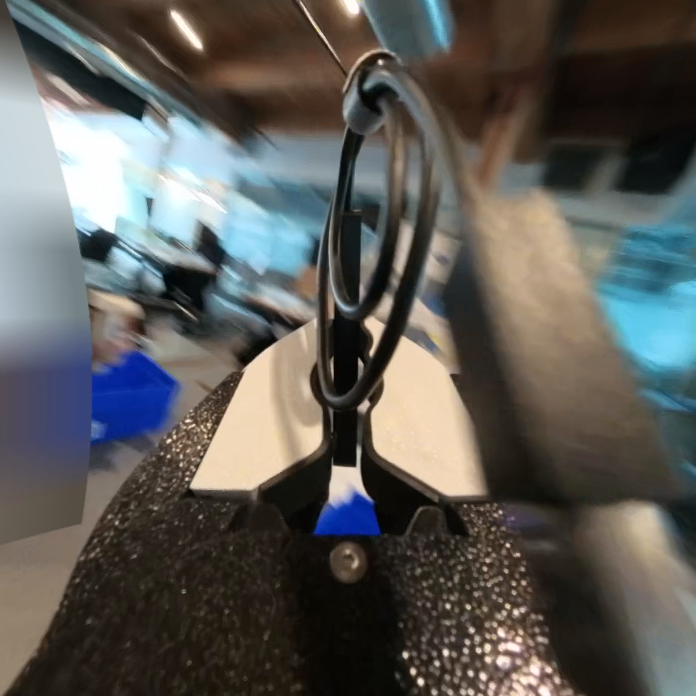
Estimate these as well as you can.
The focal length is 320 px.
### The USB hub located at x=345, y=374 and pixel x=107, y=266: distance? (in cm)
507

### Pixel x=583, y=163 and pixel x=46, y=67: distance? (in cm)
612

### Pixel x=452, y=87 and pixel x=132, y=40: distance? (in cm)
386

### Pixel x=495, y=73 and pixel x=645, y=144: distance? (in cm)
153

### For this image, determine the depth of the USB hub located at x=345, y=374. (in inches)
4

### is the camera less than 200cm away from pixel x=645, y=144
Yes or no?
no

